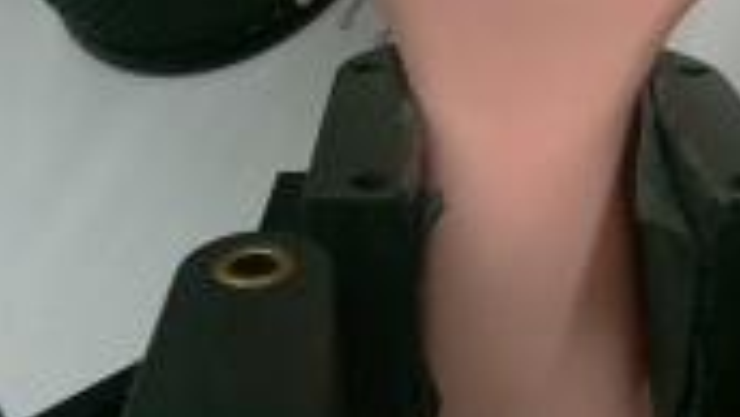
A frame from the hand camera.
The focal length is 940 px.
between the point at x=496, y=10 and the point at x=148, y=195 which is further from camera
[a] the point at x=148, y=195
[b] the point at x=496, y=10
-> [a] the point at x=148, y=195
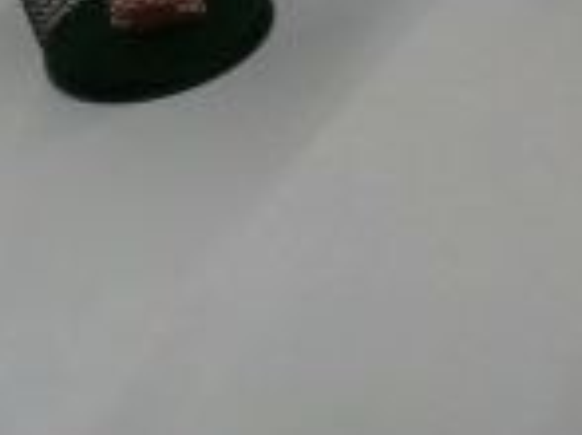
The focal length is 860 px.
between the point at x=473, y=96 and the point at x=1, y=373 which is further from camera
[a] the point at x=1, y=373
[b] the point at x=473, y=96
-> [b] the point at x=473, y=96
